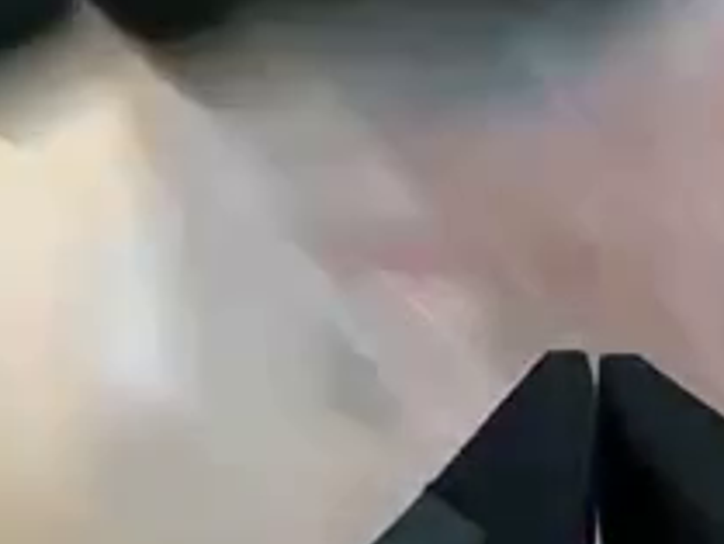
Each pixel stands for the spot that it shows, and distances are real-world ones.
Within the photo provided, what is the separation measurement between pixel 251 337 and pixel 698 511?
0.698ft

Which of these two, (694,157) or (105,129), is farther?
(105,129)

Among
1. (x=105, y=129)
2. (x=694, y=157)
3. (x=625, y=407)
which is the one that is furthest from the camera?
(x=105, y=129)

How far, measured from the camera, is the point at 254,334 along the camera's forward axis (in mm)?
279

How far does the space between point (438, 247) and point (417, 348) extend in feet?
0.080

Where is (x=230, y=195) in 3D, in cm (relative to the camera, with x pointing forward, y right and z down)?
(29.8, -3.3, -2.0)

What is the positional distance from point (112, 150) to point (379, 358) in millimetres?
111

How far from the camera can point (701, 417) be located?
0.087 m

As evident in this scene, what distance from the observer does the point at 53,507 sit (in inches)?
11.30

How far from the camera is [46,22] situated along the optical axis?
17.5 cm

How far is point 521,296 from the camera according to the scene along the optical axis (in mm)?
249

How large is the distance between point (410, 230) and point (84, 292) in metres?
0.094

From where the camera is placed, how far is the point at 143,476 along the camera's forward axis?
0.914 feet

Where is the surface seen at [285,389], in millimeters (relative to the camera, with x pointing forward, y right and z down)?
(269, -17, 27)

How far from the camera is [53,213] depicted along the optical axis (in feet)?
1.065

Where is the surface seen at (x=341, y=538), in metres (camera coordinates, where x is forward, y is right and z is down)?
(0.248, -0.004, 0.057)

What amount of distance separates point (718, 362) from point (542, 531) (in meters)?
0.166

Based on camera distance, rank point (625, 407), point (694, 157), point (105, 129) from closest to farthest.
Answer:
1. point (625, 407)
2. point (694, 157)
3. point (105, 129)

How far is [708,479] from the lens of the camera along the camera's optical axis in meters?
0.076

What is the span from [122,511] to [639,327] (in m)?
0.130

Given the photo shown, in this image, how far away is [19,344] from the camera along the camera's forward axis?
0.312m

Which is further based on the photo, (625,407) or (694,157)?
(694,157)
